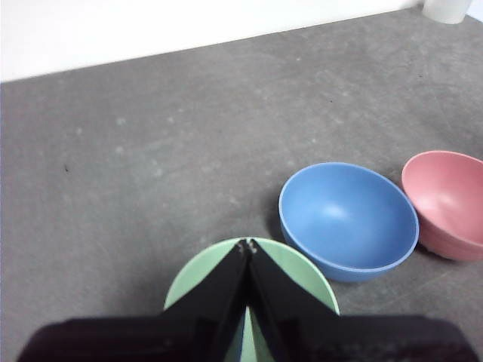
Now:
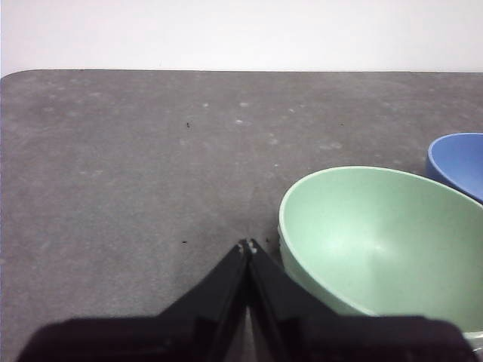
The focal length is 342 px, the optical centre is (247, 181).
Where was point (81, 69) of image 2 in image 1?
out of view
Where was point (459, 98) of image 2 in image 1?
[321, 67]
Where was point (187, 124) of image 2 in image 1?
[65, 167]
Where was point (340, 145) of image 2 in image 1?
[220, 163]
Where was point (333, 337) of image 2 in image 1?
on the gripper
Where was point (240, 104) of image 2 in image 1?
[117, 121]
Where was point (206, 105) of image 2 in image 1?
[80, 131]
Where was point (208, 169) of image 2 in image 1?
[100, 229]
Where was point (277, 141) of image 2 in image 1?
[161, 171]
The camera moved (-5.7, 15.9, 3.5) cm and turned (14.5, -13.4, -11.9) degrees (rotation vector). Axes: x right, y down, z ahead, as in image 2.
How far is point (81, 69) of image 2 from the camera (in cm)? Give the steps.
In image 1: out of view, so can't triangulate
Estimated depth ~ 72.8 cm
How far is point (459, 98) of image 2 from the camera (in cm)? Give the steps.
In image 1: (321, 67)
Lens distortion: small
Corrected for the turn = (321, 67) rotated by (-14.5, 13.4, 11.9) degrees = (420, 178)
Disparity in y = 178 - 98 = 80 px
Pixels from centre = 178 - 181 = -3 px
Depth = (focal length * move down - pixels from centre * move ahead) / disparity = (342 * 15.9 - (-3) * 3.5) / 80 = (5437.8 - (-10.5)) / 80 = 5448.3 / 80 = 68.1 cm
